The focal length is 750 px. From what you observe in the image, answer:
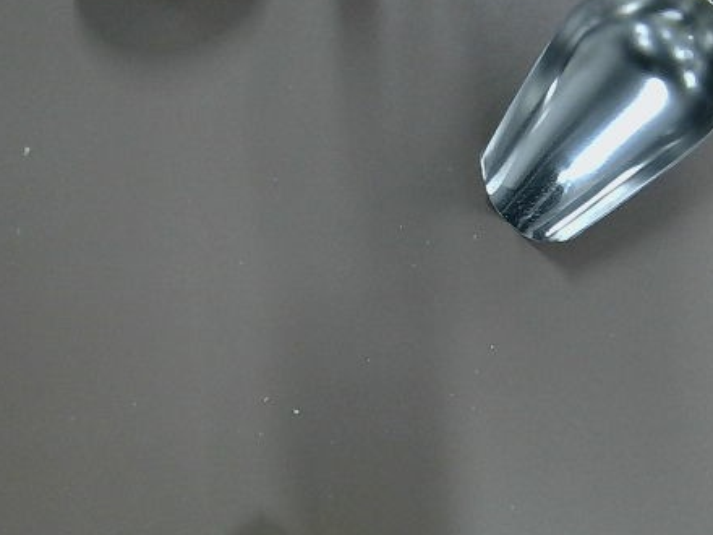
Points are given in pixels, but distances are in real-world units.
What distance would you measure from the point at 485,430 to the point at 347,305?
0.351ft

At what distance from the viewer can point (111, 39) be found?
1.658ft

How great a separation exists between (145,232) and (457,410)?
8.75 inches

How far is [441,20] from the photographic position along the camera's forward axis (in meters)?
0.456

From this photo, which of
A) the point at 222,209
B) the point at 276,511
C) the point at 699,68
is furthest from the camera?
the point at 222,209

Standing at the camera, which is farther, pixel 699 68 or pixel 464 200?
pixel 464 200

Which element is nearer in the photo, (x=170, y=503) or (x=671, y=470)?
(x=671, y=470)

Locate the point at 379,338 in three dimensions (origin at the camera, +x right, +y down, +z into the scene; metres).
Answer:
(0.014, 0.041, 0.434)

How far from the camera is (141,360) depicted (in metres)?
0.465

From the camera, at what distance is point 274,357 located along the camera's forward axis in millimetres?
446

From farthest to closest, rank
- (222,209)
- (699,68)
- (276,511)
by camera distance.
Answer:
(222,209), (276,511), (699,68)

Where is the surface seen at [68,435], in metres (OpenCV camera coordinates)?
(-0.175, 0.102, 0.467)

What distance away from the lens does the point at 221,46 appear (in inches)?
19.16

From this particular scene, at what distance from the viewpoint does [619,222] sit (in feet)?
1.355

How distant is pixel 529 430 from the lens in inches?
16.00

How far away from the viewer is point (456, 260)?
431 mm

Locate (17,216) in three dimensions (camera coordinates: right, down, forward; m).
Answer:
(-0.217, -0.033, 0.500)

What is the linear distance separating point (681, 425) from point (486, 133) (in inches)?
7.74

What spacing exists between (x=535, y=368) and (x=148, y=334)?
0.233 m

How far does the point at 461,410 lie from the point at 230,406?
0.136m

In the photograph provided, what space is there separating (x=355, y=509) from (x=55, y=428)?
0.633 feet

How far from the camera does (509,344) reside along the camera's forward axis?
416 millimetres
